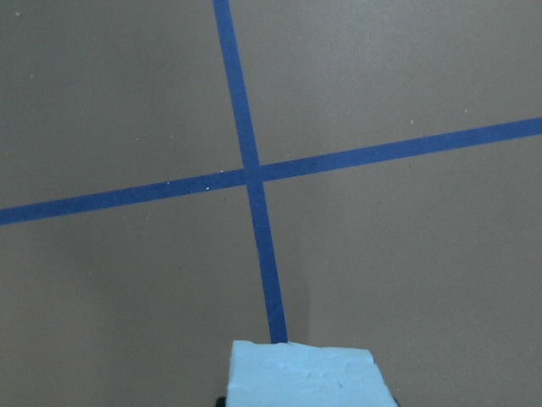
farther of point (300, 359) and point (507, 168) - Point (507, 168).
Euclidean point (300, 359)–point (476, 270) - 12.3 cm.
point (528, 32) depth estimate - 23.5 cm.
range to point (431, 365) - 22.4 cm.
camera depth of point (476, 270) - 22.6 cm.
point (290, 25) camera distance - 24.1 cm.
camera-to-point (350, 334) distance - 22.7 cm.
